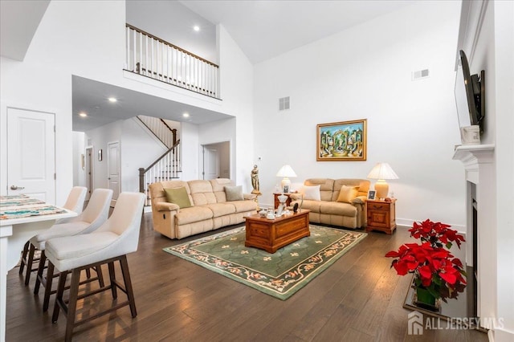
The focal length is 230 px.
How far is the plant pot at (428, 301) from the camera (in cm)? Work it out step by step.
Edges: (414, 295), (439, 303)
True size ≈ 21.9 cm
Size in pixels = √((439 - 414)² + (303 - 295)²) = 26 px
Distance = focal length × true size / size in pixels = 230 × 21.9 / 26 = 193.7 cm
